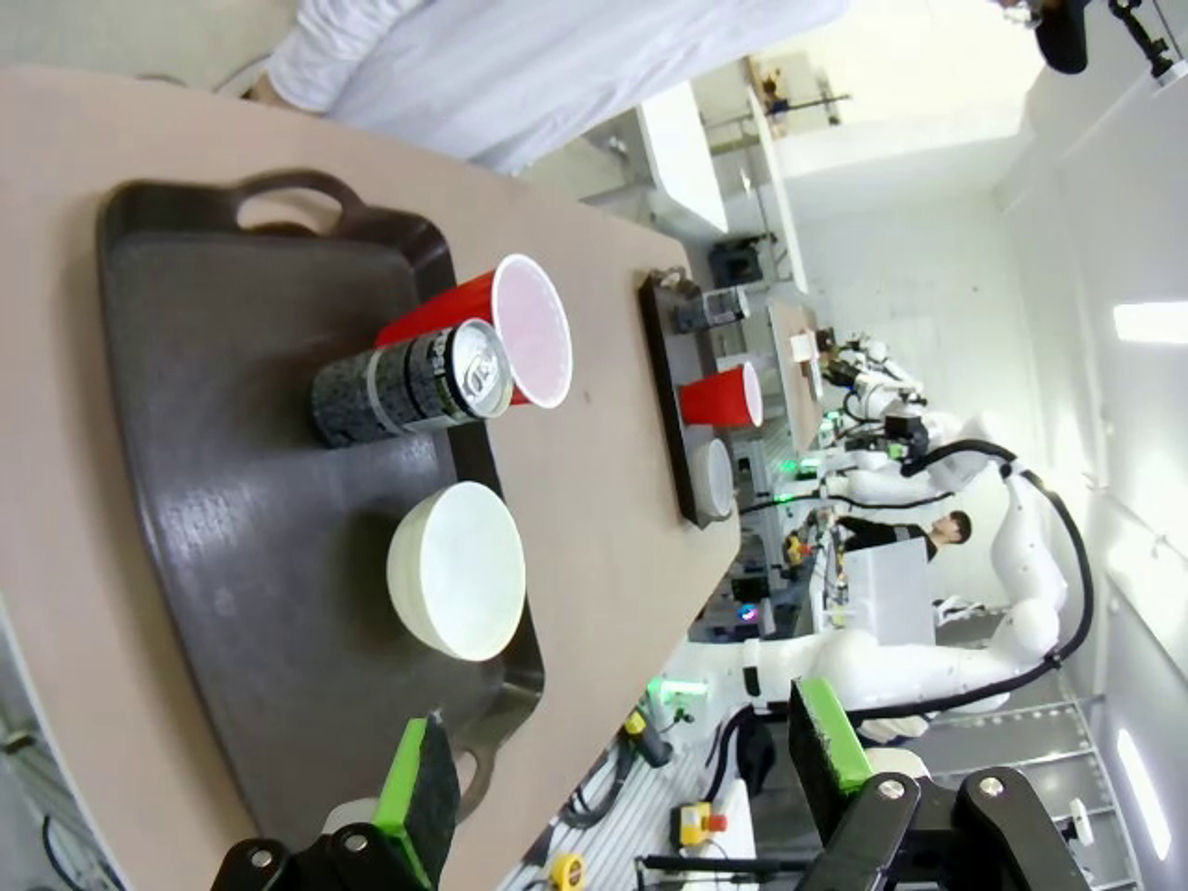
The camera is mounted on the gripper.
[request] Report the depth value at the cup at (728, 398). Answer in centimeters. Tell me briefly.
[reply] Approximately 95.1 cm.
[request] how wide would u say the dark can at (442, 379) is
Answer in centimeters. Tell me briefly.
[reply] Looks like 4.8 cm.
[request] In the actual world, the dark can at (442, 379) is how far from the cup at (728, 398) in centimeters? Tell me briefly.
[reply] 68.7 cm
